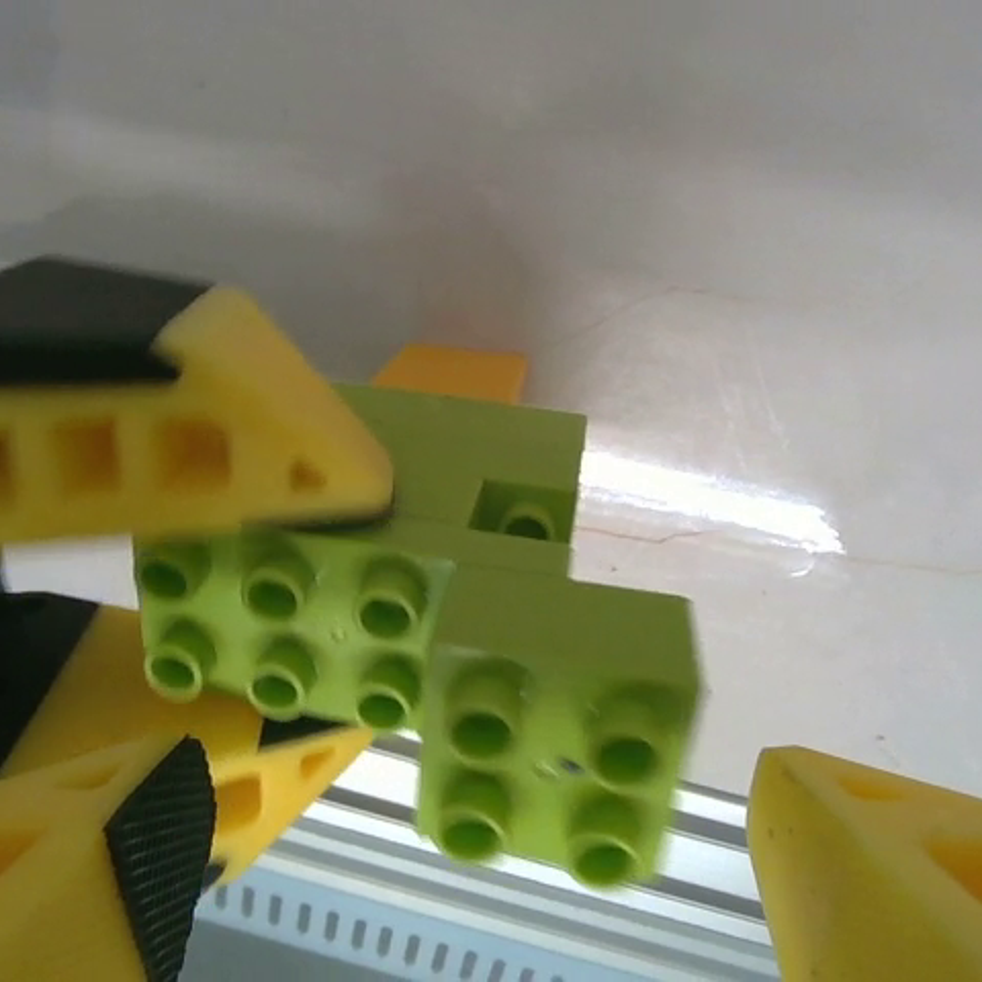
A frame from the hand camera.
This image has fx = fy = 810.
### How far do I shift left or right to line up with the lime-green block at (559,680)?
Right by 0.9 cm

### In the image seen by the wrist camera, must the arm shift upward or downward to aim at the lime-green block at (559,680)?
Up

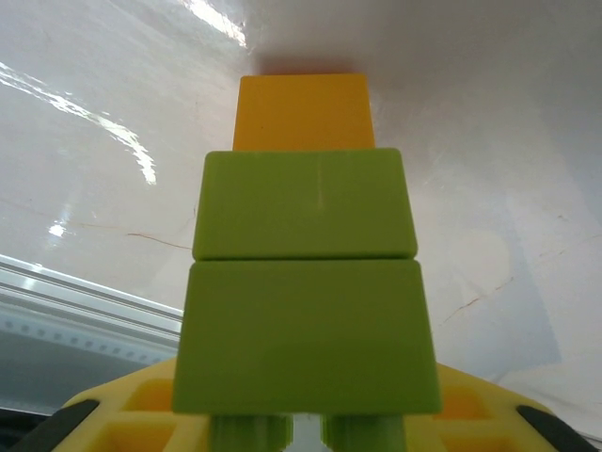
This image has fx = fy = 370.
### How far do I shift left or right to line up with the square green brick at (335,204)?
Right by 0.5 cm

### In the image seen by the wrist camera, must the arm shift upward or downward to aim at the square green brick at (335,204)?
Up

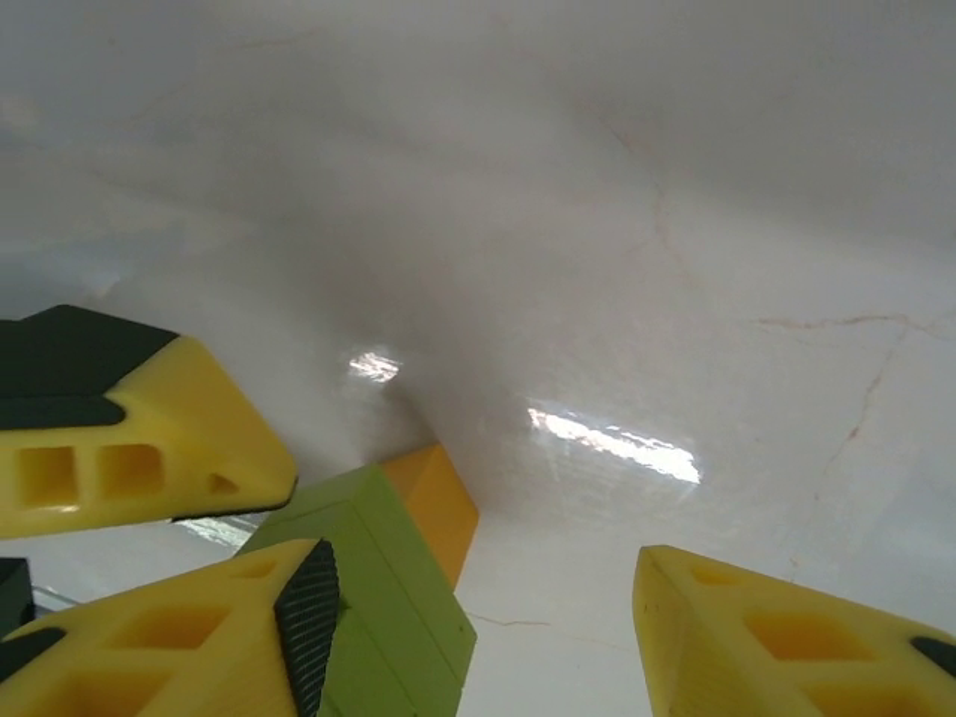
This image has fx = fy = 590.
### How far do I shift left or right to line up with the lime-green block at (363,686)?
Left by 2.3 cm

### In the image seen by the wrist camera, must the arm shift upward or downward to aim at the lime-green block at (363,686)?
Down

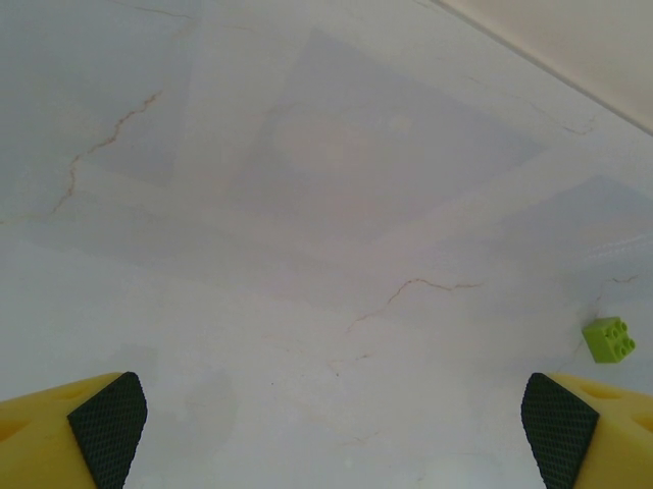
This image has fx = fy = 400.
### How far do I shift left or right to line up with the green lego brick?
Right by 24.4 cm

